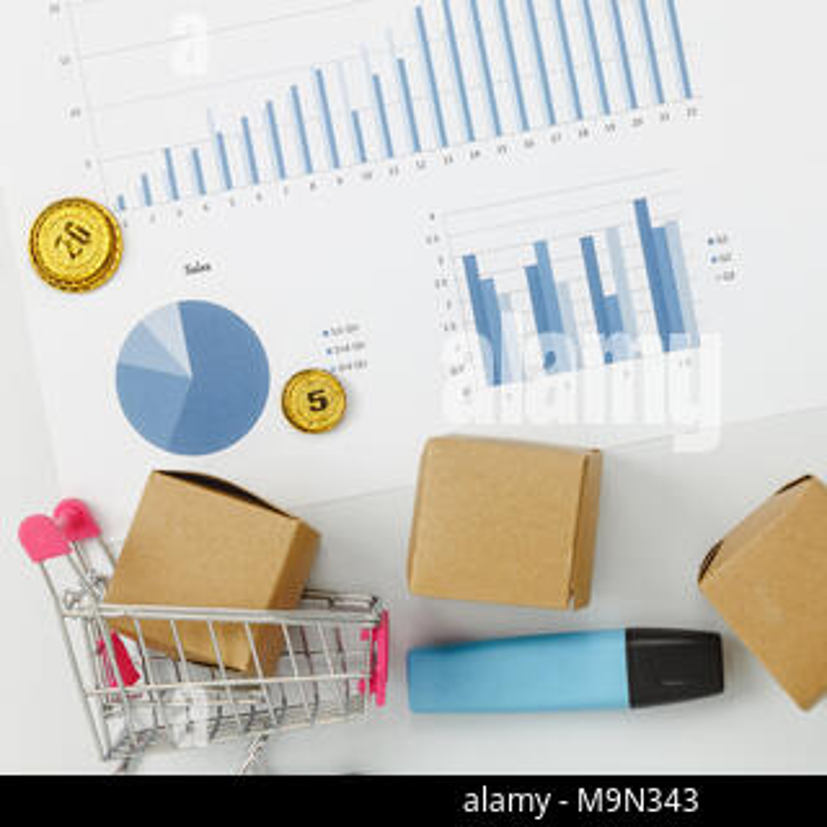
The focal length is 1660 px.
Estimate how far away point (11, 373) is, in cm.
55.4
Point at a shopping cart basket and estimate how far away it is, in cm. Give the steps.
Pixel: (200, 688)
Edges: (58, 616), (383, 701)
Size in the image = √((383 - 58)² + (701 - 616)²) = 336 px
Physical size ≈ 11.1 cm
Depth = focal length · physical size / size in the image = 1660 · 11.1 / 336 = 54.8 cm
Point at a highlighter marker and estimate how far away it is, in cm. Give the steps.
Pixel: (567, 673)
Edges: (409, 680), (722, 662)
Size in the image = √((722 - 409)² + (680 - 662)²) = 314 px
Physical size ≈ 10.2 cm
Depth = focal length · physical size / size in the image = 1660 · 10.2 / 314 = 53.9 cm
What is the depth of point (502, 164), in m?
0.547
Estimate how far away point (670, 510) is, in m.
0.550
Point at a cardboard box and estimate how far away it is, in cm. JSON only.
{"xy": [805, 590], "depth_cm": 50.3}
